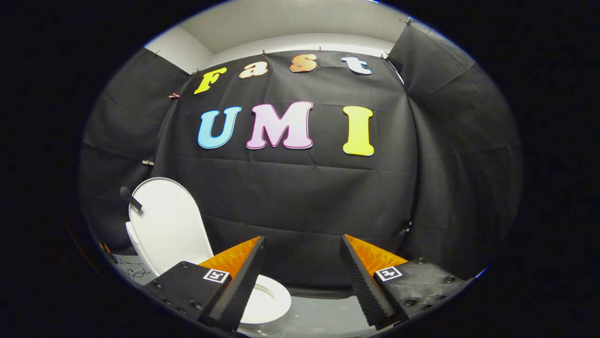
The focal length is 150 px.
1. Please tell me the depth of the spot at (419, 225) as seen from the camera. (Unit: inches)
~24.4 in
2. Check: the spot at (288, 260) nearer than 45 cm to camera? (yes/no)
no
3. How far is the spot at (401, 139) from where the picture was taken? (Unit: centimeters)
~69.8 cm
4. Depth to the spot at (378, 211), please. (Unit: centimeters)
~69.5 cm
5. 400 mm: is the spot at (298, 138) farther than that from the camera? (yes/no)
yes
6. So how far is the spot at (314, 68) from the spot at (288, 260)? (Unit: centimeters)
~136.1 cm
